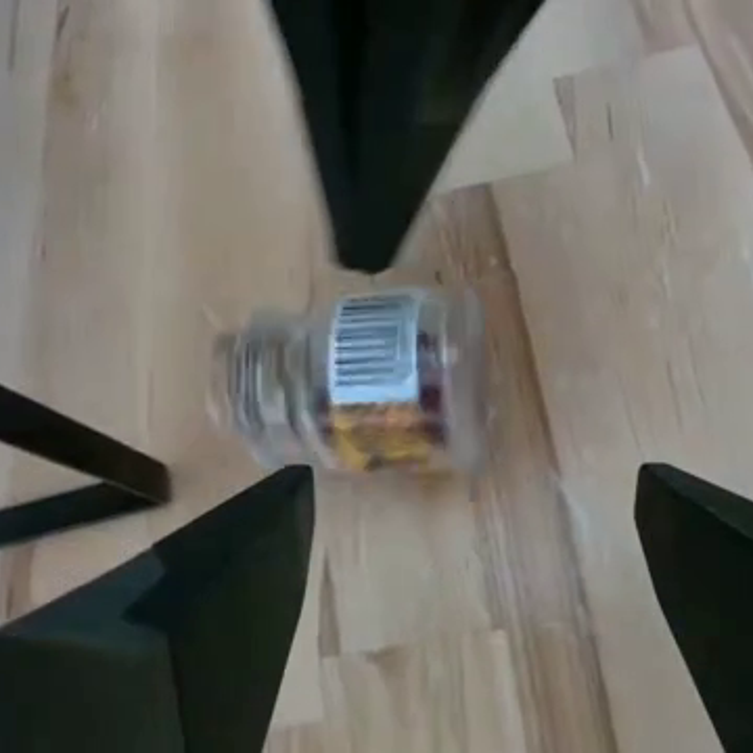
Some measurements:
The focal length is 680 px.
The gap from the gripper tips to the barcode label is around 46 mm.
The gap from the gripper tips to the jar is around 41 mm.
